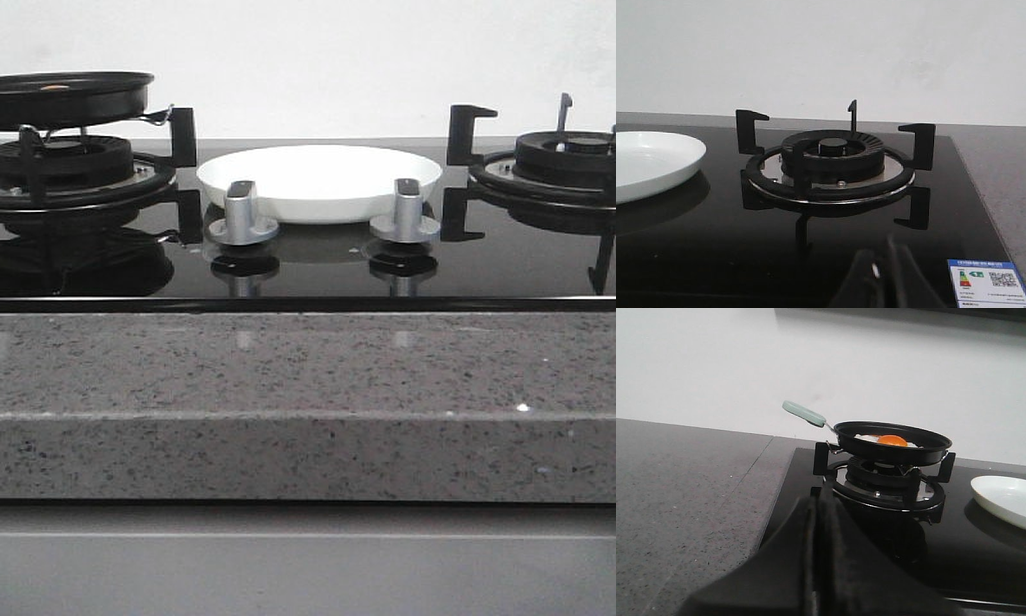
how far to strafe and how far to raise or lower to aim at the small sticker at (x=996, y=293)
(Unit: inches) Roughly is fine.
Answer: About 3 in to the right and 4 in down.
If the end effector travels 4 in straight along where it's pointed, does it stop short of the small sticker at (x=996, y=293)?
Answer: Yes.
